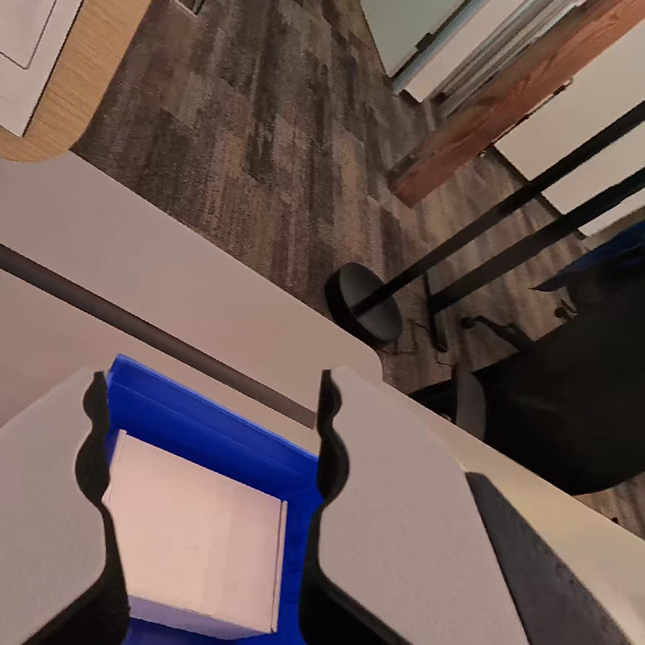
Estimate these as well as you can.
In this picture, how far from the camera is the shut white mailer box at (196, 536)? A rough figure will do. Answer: around 33 cm
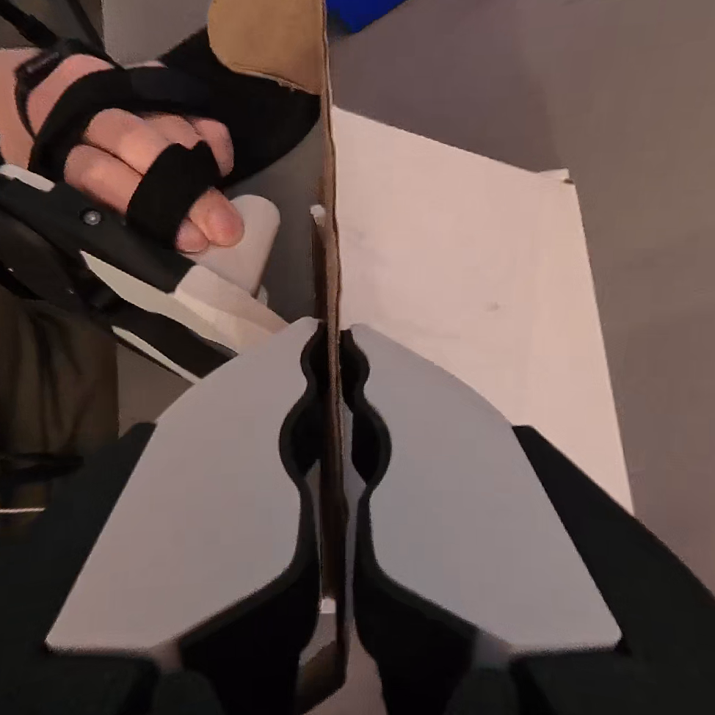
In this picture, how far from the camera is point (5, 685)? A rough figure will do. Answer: around 6 cm
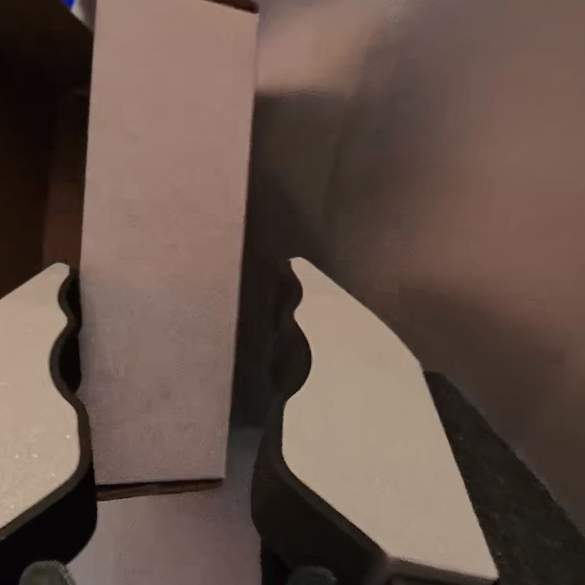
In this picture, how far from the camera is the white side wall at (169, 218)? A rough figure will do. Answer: around 13 cm
